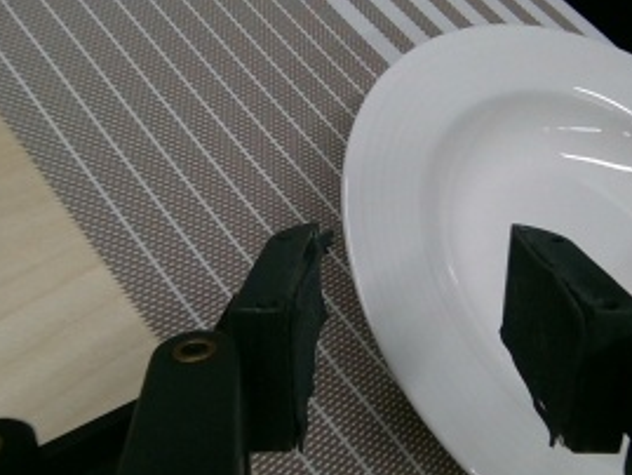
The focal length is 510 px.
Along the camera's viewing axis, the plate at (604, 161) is 221mm out.
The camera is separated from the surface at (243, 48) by 230mm.
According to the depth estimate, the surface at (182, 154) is 197mm from the camera.
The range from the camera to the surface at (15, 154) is 184mm.
